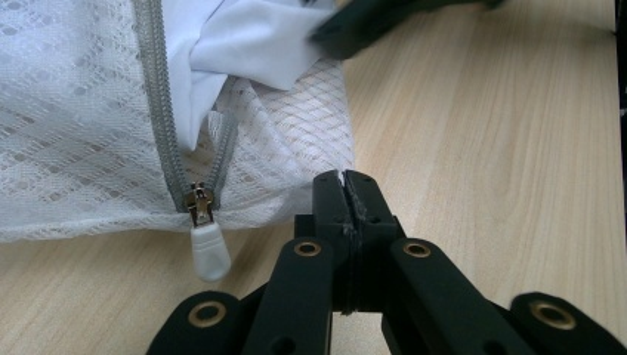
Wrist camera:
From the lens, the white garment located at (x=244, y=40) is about 5.1in away.
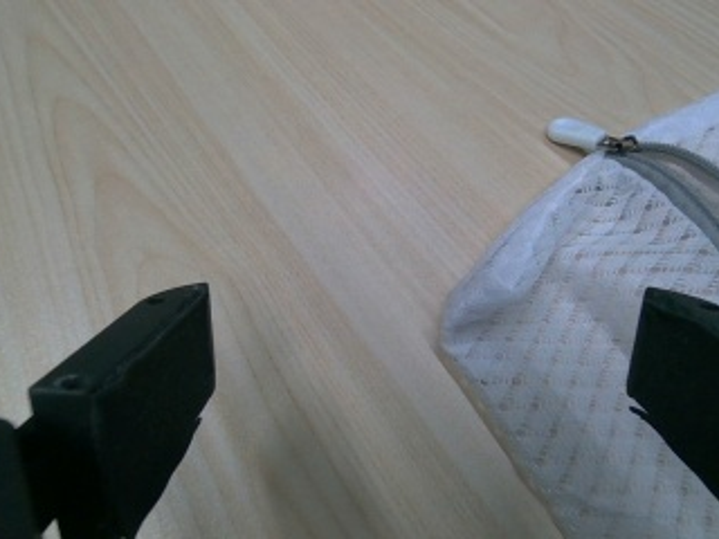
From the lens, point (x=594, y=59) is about 7.2in away.
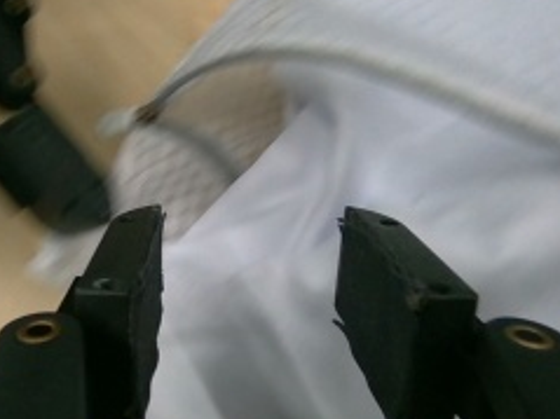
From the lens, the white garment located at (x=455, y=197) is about 8.1in away.
